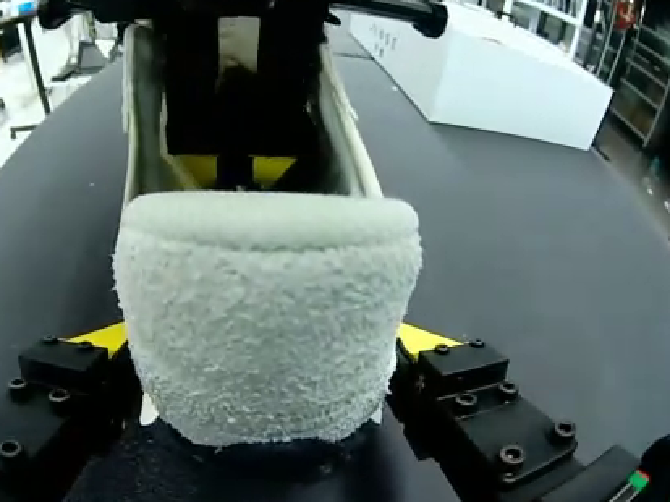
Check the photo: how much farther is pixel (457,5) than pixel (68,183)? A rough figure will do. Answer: 355 millimeters
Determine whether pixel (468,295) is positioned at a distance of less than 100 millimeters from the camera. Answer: no
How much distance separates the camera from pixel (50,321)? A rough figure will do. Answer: 120 millimeters
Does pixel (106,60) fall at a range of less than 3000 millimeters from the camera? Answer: yes
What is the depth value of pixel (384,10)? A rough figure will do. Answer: 99 millimeters
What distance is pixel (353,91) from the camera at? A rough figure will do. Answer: 345 millimeters
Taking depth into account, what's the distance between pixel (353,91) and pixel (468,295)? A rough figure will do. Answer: 261 millimeters
